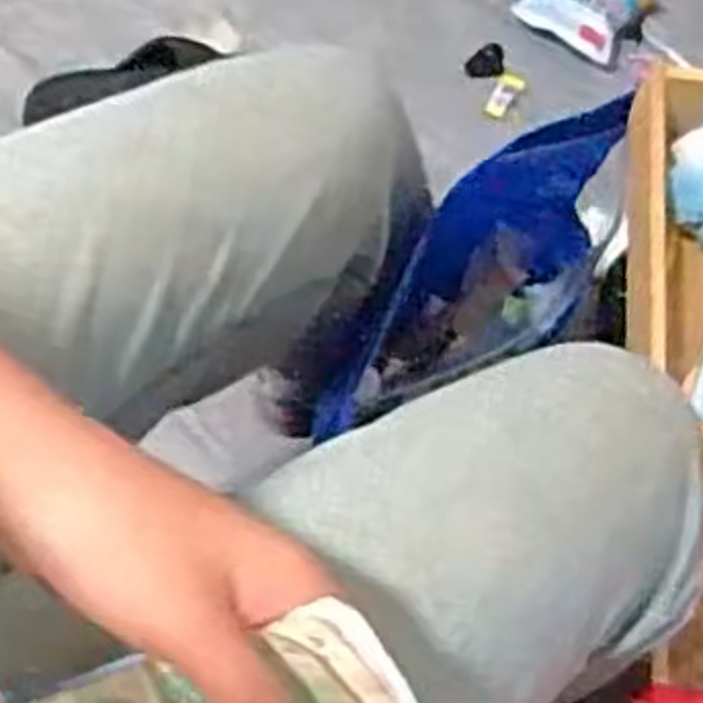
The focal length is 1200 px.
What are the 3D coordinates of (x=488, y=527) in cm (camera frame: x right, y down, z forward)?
(5.2, 6.7, 45.4)

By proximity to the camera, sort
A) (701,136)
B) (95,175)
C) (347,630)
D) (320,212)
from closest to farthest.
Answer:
1. (347,630)
2. (95,175)
3. (320,212)
4. (701,136)

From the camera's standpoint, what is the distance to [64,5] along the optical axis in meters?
1.206

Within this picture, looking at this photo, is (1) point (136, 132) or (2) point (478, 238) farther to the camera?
(2) point (478, 238)

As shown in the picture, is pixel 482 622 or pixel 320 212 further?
pixel 320 212

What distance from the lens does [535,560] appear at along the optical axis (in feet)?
1.494

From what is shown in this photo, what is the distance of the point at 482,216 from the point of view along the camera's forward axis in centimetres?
93.8

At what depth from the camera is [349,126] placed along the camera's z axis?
0.621 meters

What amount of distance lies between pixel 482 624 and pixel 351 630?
0.337ft

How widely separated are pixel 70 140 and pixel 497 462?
24.5 centimetres

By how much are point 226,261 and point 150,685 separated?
25.4cm

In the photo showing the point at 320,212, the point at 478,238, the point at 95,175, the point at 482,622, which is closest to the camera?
the point at 482,622

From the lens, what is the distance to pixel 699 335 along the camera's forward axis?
2.465 ft

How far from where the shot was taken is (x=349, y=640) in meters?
0.352

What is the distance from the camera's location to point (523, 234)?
0.930m

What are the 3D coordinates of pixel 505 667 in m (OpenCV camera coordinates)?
(0.057, 0.118, 0.440)

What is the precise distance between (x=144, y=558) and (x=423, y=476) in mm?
156

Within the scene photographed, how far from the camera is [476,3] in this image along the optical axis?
3.994ft

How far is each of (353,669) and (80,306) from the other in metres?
0.252

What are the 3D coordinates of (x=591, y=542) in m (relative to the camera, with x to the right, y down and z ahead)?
(0.094, 0.075, 0.464)

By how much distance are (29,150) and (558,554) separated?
0.292 metres

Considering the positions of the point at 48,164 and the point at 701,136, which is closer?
the point at 48,164

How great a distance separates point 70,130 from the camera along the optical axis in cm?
56.4
